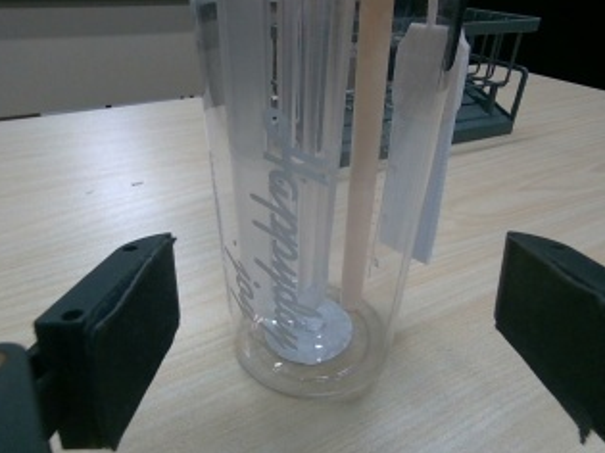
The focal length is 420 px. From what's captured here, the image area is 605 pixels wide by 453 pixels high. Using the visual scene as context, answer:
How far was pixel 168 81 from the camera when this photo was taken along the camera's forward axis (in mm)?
1554

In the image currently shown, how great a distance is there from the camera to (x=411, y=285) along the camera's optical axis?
0.743ft

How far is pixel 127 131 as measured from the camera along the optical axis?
408 millimetres

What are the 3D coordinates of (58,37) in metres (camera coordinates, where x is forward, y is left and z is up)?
(1.330, 0.782, 0.607)

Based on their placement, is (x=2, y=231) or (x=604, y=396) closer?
(x=604, y=396)

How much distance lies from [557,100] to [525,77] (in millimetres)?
181

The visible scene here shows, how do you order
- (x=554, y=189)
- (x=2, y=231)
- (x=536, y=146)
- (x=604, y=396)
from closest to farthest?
1. (x=604, y=396)
2. (x=2, y=231)
3. (x=554, y=189)
4. (x=536, y=146)

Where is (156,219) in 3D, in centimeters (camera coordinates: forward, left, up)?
(27.5, 9.6, 0.4)

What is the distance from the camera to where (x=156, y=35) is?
57.14 inches

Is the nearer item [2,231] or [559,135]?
[2,231]

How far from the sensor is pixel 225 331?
0.196 meters

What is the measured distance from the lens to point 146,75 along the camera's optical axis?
151.0 centimetres

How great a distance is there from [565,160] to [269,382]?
35.2 centimetres

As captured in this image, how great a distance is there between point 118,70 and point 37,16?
26.7 cm

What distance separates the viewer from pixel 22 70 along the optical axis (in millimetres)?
1334

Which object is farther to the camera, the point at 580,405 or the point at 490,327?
the point at 490,327

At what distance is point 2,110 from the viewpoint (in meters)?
1.370

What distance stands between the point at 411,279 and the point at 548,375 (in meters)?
0.149

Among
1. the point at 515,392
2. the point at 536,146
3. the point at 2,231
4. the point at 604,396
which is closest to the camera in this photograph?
the point at 604,396

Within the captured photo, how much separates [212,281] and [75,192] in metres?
0.150

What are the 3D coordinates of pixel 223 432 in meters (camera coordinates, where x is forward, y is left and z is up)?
(0.154, 0.029, -0.076)

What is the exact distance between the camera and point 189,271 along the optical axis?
23.2cm

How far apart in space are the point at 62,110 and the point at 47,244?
144.5cm
